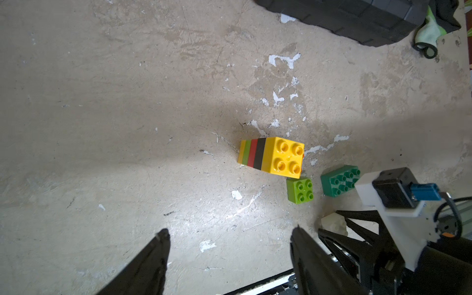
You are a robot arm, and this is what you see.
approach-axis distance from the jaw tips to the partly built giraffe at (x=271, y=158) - 6.6 cm
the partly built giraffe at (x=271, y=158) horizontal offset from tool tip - 3.3 cm to the right
